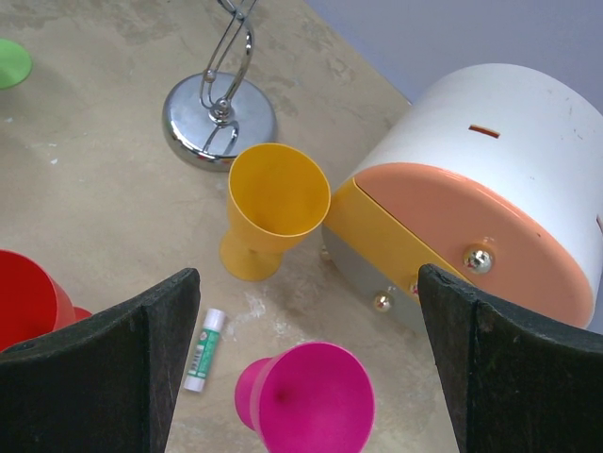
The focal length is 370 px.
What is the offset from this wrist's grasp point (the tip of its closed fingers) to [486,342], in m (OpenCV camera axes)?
(0.046, 0.012, -0.058)

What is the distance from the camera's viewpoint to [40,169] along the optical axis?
411 mm

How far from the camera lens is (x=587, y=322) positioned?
0.892 ft

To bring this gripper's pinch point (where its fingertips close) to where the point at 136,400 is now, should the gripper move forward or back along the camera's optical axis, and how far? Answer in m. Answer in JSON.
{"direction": "back", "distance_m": 0.054}

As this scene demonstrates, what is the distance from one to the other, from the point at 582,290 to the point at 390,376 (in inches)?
9.75

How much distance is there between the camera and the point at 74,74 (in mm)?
463

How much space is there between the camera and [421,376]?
1.479 ft

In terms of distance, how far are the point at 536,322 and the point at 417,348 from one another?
0.405m

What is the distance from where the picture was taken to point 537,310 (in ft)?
0.929

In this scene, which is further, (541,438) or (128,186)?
(128,186)

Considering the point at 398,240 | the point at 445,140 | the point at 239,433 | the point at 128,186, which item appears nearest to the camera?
the point at 445,140

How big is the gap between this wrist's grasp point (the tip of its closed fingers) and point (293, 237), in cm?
13.7

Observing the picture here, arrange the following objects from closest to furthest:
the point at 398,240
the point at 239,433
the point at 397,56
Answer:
the point at 398,240, the point at 239,433, the point at 397,56

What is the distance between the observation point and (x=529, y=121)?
288mm

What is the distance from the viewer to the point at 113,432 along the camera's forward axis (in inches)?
3.35

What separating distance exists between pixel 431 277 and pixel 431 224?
0.166 meters

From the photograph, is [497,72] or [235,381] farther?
[235,381]

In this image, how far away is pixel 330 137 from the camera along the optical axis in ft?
1.779

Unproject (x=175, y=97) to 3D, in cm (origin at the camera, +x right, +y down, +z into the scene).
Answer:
(-16.9, -17.1, 47.0)

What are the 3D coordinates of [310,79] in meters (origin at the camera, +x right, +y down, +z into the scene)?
(0.004, -0.235, 0.571)

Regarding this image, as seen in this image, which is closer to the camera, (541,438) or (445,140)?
(541,438)

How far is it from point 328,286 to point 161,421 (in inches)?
13.91

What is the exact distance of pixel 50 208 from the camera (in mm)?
399

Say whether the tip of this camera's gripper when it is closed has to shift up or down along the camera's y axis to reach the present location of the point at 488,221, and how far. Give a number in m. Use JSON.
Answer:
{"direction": "up", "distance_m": 0.023}

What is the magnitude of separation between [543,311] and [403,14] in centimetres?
47.5

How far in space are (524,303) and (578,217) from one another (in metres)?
0.075

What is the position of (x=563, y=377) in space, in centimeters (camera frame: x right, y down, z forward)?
(4.5, 2.5, 6.4)
